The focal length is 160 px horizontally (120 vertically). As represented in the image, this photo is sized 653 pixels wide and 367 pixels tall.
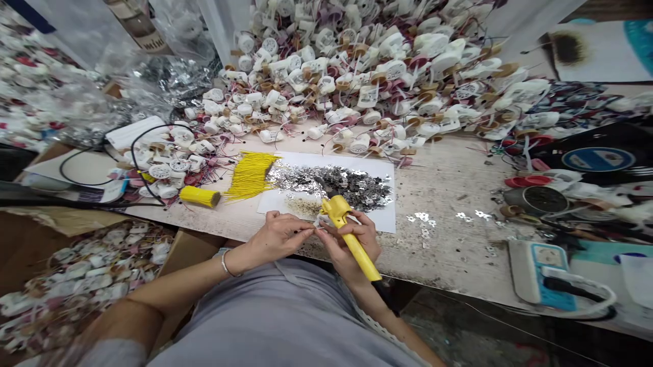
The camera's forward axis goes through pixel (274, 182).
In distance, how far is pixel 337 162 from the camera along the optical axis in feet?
1.260

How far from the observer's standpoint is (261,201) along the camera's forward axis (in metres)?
0.367

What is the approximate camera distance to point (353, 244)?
21.7cm

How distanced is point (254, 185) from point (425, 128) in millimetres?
410

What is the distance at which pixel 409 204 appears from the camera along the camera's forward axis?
33.4 cm

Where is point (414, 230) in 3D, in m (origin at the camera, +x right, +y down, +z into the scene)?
(0.275, 0.126, 0.313)

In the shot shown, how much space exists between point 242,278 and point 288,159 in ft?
1.116

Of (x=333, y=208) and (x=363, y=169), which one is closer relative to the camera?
(x=333, y=208)

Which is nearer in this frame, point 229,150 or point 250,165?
point 250,165

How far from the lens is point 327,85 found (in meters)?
0.365

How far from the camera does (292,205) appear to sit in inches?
14.03

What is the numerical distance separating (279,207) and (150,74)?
22.47 inches

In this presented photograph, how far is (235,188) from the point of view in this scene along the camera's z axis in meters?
0.383

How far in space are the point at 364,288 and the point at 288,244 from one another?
0.426 feet

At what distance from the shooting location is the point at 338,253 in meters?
0.225

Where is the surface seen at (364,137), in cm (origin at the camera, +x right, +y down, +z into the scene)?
(20.8, -13.9, 36.9)

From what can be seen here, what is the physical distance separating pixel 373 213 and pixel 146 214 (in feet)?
1.731

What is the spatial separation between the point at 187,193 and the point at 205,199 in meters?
0.049

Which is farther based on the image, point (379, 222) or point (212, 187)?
point (212, 187)

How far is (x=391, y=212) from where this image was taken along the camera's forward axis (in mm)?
328

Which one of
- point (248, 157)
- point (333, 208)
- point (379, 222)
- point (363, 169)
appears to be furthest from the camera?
point (248, 157)

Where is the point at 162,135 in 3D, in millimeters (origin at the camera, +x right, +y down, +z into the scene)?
(-304, -168, 427)

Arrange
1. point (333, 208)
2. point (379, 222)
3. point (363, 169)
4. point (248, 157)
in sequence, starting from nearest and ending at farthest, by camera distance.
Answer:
point (333, 208) → point (379, 222) → point (363, 169) → point (248, 157)
